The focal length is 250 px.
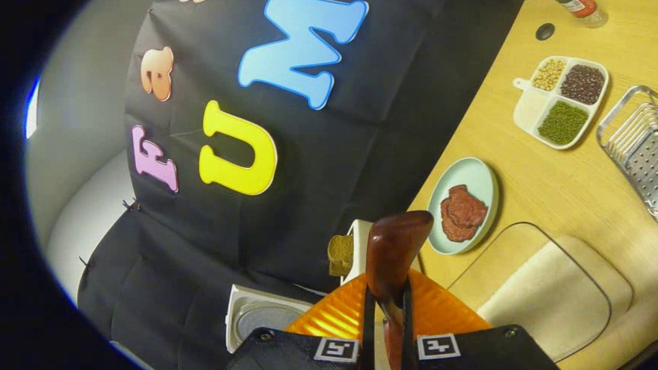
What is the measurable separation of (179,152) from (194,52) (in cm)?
40.9

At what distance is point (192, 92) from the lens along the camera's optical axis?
67.8cm

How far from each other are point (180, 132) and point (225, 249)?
580 millimetres

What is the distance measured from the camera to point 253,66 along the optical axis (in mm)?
592

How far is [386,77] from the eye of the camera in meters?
0.540

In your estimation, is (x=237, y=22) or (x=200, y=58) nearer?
(x=237, y=22)

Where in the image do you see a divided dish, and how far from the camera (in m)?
[526, 111], 0.290 m

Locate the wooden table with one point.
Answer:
(656,43)

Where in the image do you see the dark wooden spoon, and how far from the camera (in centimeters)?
(392, 247), 9.6 centimeters

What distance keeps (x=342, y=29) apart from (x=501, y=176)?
0.528 meters

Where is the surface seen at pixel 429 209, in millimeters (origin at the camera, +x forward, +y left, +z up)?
(519, -227, -68)

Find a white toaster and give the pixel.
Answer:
(361, 240)

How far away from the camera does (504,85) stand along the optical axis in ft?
1.223

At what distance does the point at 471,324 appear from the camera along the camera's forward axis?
0.236 ft

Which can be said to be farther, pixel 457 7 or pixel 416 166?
pixel 416 166

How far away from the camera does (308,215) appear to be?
83.1 centimetres

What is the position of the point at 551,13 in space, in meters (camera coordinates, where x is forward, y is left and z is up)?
(0.202, -0.412, 0.390)

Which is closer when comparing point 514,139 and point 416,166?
point 514,139

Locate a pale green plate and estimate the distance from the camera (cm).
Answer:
(482, 179), 37.6 cm

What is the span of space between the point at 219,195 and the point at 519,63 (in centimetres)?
101.3

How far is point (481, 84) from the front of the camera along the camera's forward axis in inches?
19.11

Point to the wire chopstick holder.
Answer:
(656, 153)

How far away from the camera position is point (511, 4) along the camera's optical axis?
1.048 ft
